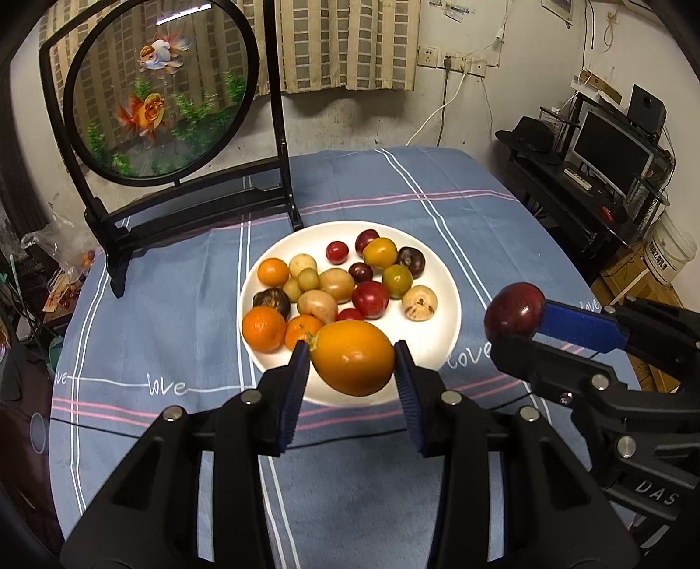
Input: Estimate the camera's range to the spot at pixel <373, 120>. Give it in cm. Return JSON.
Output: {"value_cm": 95.8}
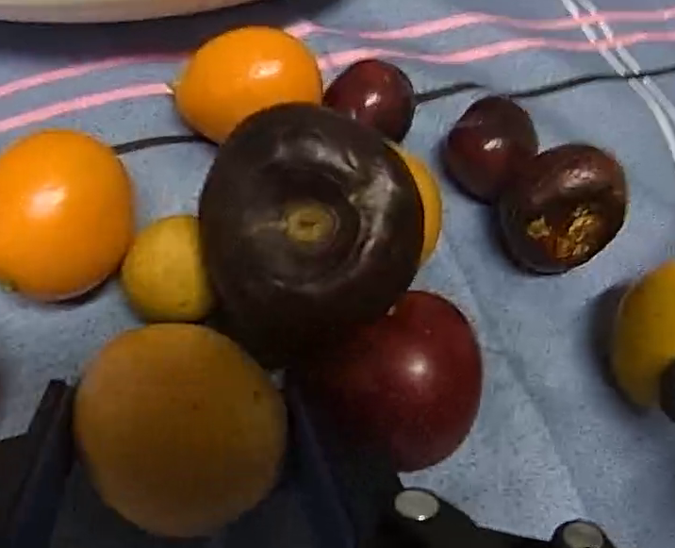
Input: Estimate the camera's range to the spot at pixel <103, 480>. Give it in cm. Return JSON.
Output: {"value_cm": 9.7}
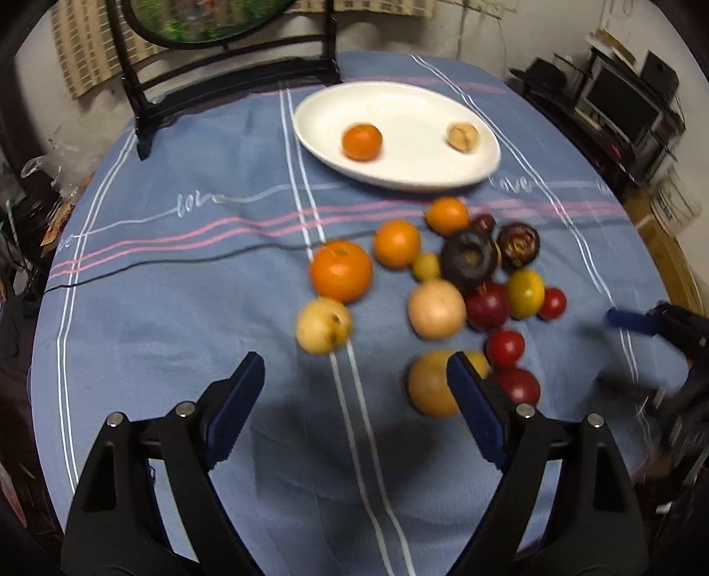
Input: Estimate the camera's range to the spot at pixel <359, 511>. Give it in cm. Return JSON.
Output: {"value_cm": 13.3}
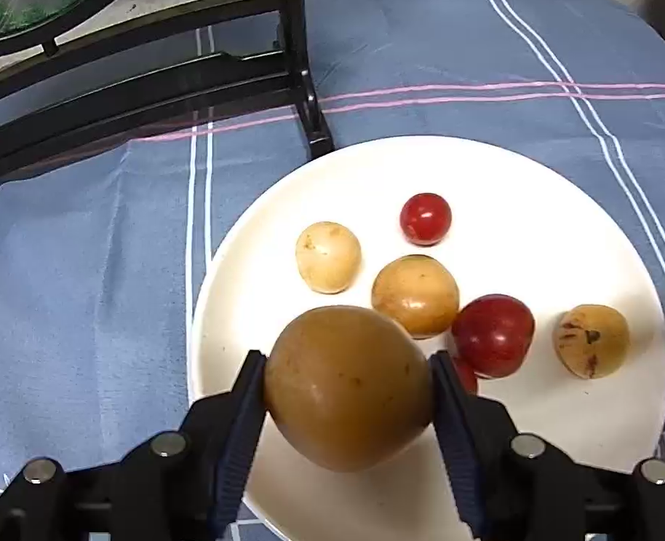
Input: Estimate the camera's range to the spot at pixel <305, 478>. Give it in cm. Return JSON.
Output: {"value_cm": 19.9}
